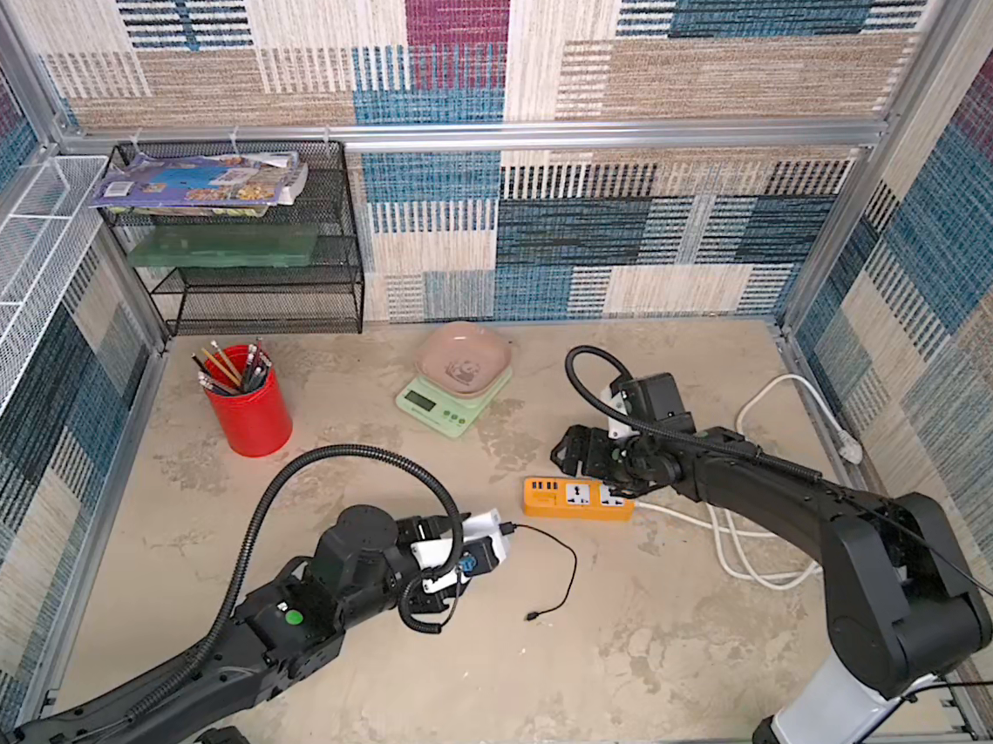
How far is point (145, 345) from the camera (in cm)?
124.0
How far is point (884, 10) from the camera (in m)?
0.85
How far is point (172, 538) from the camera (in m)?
0.97
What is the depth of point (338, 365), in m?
1.18
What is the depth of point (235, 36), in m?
0.85
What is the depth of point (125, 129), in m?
0.95
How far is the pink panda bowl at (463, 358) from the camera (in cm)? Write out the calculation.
Opposite edges: (417, 358), (509, 358)
True size ≈ 15.7 cm
Apparent size = 509 − 417 = 92 px
Focal length ≈ 660 px
Depth = focal length × true size ÷ apparent size = 660 × 15.7 ÷ 92 = 112.6 cm
